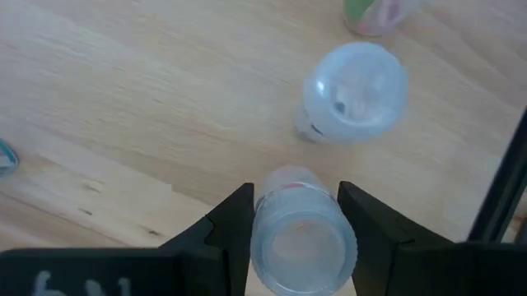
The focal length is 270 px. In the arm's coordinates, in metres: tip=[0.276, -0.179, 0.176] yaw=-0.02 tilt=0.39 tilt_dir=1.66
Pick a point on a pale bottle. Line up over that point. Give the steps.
Pale bottle: pixel (304, 242)
Where the gripper would land: (291, 194)
Offset right in the picture: about 0.002 m
Offset up in the picture: about -0.010 m
Picture right, in the arm's axes = (cos(yaw), sin(yaw)) = (cos(-0.02), sin(-0.02)) = (1.000, -0.020)
Picture up, in the arm's axes = (-sin(yaw), cos(yaw)) = (0.020, 1.000)
Move = offset right * picture right + offset up * picture up = 0.002 * (1.000, -0.020) + (-0.010) * (0.020, 1.000) = (0.002, -0.010) m
Target = tip + move = (0.276, -0.179) + (0.002, -0.010) = (0.278, -0.189) m
Length of the move = sqrt(0.002^2 + (-0.010)^2) = 0.010 m
Lined up before the move (within 0.02 m)? 0.010 < 0.02, so yes
